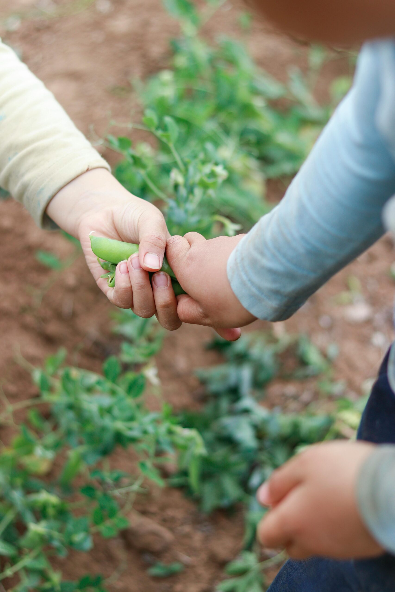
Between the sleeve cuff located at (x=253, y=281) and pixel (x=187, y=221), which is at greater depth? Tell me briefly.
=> Farther: pixel (x=187, y=221)
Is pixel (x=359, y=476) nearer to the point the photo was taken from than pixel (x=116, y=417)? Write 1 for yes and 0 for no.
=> 1
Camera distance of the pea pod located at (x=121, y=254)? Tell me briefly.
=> I'd estimate 548 mm.
